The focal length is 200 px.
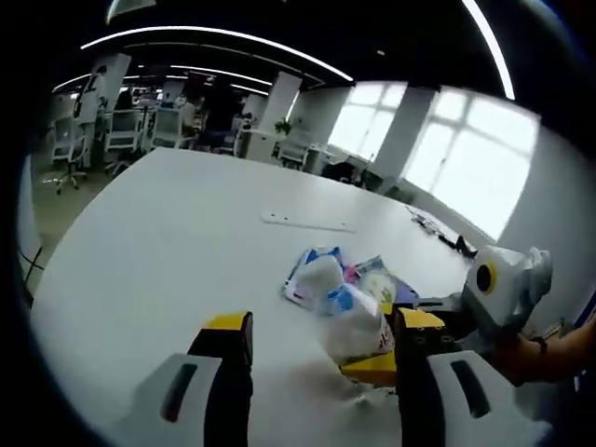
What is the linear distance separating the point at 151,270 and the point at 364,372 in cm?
28.1

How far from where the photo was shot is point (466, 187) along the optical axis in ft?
6.275

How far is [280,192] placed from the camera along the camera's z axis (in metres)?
0.647

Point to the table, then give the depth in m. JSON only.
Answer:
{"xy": [158, 242], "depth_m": 0.242}

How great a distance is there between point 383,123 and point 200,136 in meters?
3.037

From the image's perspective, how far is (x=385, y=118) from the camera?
3096 millimetres

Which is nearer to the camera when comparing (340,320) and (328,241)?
(340,320)

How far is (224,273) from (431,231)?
112.0 centimetres

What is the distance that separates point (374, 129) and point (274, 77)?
3734mm

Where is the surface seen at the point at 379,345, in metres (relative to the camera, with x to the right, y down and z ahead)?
(0.048, 0.089, 0.129)

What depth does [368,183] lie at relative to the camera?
2.765 m

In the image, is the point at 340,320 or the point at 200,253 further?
the point at 200,253

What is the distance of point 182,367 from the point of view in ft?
0.158

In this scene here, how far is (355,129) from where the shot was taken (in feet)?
12.236

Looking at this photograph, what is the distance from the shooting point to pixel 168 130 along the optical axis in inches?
63.11

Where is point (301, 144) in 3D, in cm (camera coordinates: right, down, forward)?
(-27.9, -144.4, 311.8)

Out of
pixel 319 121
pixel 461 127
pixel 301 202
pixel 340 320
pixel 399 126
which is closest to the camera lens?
pixel 340 320

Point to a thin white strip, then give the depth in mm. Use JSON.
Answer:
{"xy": [307, 223], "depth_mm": 509}

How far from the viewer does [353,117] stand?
3.784 meters

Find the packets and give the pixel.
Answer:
(321,275)
